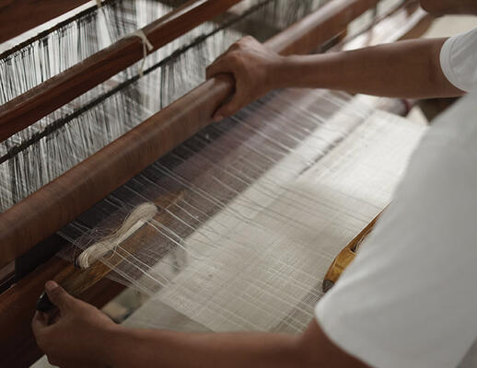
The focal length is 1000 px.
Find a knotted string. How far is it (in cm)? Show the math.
Location: (145, 48)
Endpoints: (142, 29), (142, 76)
Span in the image = 76 − 29 = 47 px
Actual span ≈ 9.0 cm
Distance = focal length × actual span ÷ span in the image = 1000 × 9.0 ÷ 47 = 191.5 cm
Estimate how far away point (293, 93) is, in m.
2.310
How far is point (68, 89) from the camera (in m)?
1.785
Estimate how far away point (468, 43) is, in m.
1.850
